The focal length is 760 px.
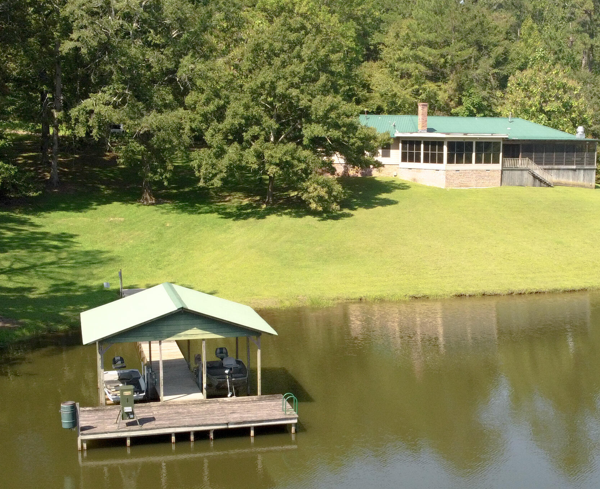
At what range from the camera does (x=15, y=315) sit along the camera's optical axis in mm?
31334

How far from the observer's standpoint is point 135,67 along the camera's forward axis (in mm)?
46182

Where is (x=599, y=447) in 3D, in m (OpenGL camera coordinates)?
(7.88, -5.34, -19.72)

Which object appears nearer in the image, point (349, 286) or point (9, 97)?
point (349, 286)

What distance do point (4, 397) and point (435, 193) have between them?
114 feet

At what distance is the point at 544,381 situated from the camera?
81.2ft

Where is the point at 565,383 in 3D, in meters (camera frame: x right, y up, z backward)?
(8.72, -4.56, -24.59)

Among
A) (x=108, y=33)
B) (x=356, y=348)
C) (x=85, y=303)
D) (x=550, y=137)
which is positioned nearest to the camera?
(x=356, y=348)

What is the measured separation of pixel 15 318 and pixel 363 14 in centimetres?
5341

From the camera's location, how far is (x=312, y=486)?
58.0ft

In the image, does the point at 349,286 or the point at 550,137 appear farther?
the point at 550,137

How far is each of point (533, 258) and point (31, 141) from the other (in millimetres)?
41249

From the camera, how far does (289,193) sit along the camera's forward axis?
51.3 m

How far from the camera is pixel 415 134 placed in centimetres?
5388

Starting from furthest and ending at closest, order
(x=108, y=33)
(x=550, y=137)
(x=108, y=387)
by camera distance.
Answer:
(x=550, y=137) → (x=108, y=33) → (x=108, y=387)

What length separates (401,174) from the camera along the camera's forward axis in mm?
56321

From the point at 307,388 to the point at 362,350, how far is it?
4.35 metres

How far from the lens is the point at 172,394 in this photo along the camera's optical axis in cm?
2248

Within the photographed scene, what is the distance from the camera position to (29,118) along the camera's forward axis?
50047mm

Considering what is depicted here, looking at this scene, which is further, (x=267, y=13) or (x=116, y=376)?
(x=267, y=13)

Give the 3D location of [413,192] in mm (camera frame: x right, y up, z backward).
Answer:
(7812, 3553, -51777)

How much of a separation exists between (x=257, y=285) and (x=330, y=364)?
10.5 metres

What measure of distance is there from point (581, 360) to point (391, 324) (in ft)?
25.5
